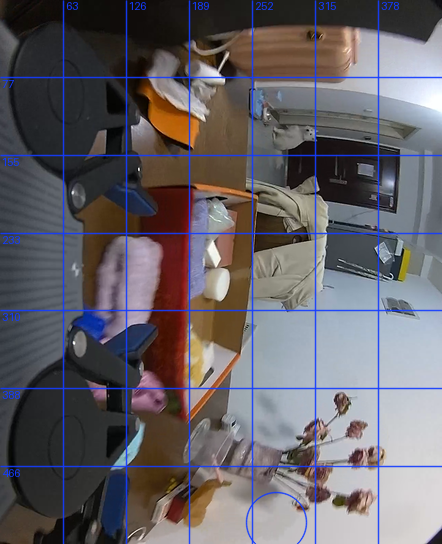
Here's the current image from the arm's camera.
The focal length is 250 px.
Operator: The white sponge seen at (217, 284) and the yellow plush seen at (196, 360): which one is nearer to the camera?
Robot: The yellow plush
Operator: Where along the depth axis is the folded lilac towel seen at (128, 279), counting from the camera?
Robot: About 23.3 centimetres
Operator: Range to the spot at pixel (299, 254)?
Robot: About 104.7 centimetres
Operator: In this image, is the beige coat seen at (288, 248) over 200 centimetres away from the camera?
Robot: No
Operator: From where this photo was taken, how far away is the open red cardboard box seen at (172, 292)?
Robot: About 27.7 centimetres
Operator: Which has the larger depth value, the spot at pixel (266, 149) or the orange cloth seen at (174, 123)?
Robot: The spot at pixel (266, 149)
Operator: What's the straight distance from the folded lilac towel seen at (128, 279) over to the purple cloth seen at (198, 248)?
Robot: About 12.1 centimetres
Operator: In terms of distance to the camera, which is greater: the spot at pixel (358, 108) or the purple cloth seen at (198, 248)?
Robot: The spot at pixel (358, 108)
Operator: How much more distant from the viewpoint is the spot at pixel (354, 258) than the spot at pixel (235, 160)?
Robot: About 213.5 centimetres
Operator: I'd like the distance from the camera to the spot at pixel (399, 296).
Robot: About 207.3 centimetres
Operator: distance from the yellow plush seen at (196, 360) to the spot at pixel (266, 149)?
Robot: About 324.6 centimetres
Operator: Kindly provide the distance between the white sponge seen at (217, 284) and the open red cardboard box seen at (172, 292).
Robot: About 17.3 centimetres
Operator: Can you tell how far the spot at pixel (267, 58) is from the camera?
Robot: About 30.7 centimetres
